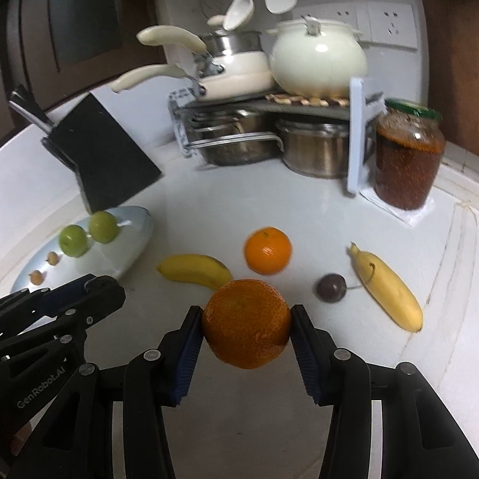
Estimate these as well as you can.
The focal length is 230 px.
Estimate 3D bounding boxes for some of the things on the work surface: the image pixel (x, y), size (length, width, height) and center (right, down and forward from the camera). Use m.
1. yellow banana: [386, 287], [0.100, 0.024, 0.029], [0.126, 0.044, 0.172] m

